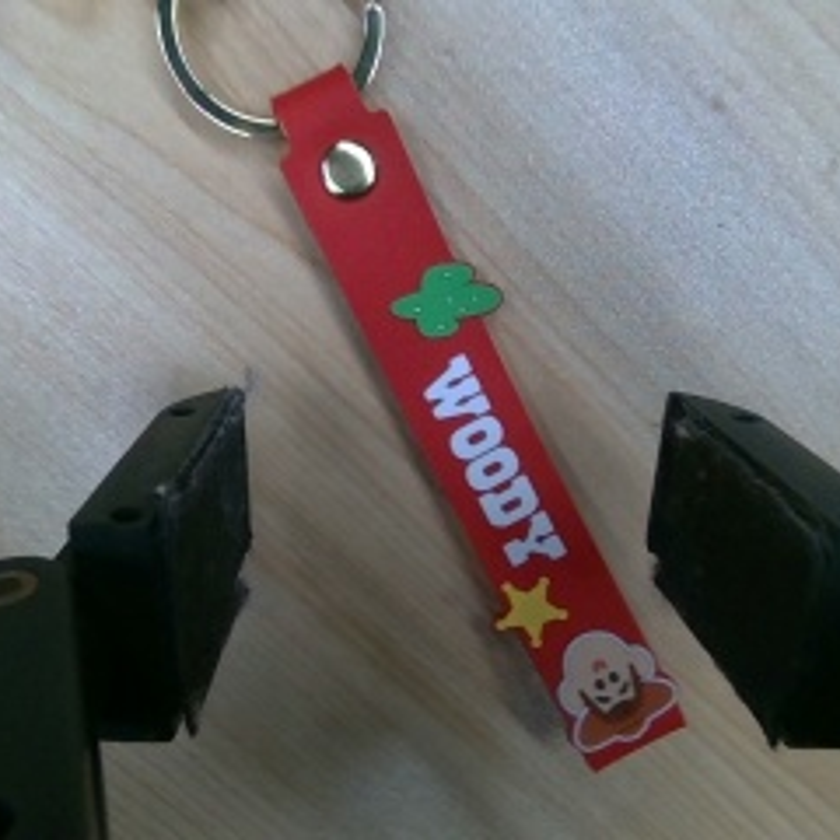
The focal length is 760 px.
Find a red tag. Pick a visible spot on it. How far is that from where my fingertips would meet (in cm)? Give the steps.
Where the fingertips would meet: at (447, 463), depth ≈ 11.2 cm
Red tag: at (418, 292), depth ≈ 11.0 cm
Ahead = object depth − fingertip depth = 11.0 − 11.2 = -0.2 cm
Right of the fingertips ≈ -0.4 cm
Down from the fingertips ≈ -2.5 cm
Straight-line distance = √(ahead² + right² + down²) = √((-0.2)² + (-0.4)² + (-2.5)²) = 2.5 cm
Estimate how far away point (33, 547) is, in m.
0.120
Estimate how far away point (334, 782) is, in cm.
13.1
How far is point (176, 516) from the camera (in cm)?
7.1
